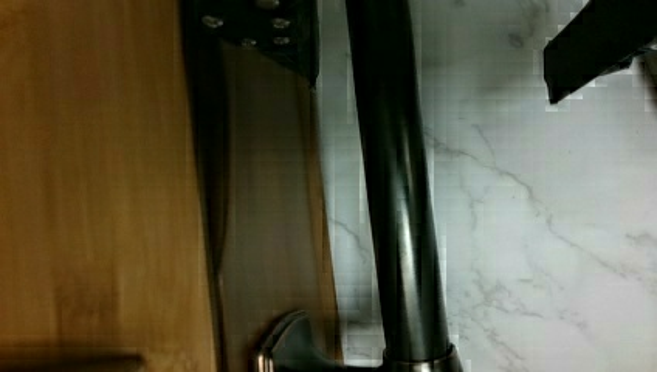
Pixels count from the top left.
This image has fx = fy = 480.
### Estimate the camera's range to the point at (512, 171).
Estimated at 227 mm.

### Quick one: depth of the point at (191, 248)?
That's 127 mm.

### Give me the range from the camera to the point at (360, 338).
About 247 mm from the camera.

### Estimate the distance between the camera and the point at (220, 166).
Approximately 143 mm.

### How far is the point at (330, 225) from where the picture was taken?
Estimated at 249 mm.

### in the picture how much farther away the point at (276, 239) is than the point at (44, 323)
41 mm, approximately.

